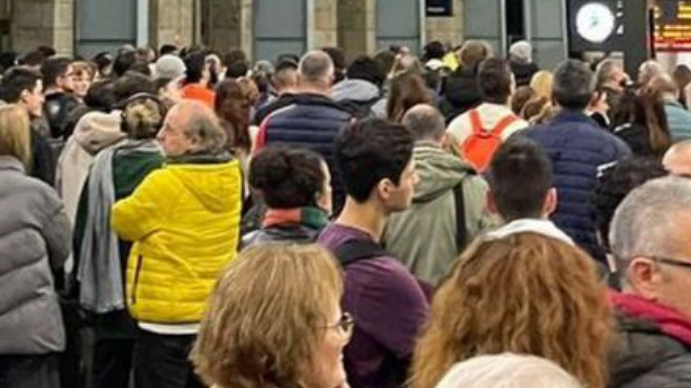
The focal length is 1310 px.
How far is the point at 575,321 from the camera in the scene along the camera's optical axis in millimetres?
2315

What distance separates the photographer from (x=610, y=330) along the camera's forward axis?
236 cm

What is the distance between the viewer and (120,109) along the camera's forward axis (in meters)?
7.02

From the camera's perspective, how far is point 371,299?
11.8ft

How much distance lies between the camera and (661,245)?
8.92 feet

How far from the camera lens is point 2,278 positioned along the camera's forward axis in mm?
4901

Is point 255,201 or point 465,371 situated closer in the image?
point 465,371

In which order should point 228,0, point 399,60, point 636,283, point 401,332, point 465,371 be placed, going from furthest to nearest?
point 228,0 > point 399,60 > point 401,332 > point 636,283 > point 465,371

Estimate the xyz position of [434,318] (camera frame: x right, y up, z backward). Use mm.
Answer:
(160, -225, -2414)

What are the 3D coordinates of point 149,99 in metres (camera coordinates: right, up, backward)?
(-0.93, 0.45, -6.16)

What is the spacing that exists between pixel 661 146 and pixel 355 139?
303 centimetres

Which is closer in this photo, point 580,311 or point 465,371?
point 465,371

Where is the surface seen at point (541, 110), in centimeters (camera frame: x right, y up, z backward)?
(114, 49, -775)

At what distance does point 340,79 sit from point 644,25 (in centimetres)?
302

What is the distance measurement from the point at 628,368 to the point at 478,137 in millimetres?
4416

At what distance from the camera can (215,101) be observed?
7.08 metres

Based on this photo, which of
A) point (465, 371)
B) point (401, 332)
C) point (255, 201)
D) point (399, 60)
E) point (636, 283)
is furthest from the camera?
point (399, 60)

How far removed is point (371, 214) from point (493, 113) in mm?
3180

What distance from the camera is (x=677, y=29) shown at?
14702 millimetres

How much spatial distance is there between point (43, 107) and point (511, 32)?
26.5 meters

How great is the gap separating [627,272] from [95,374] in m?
3.79

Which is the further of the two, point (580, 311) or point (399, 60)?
point (399, 60)

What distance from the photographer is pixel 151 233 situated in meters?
5.35
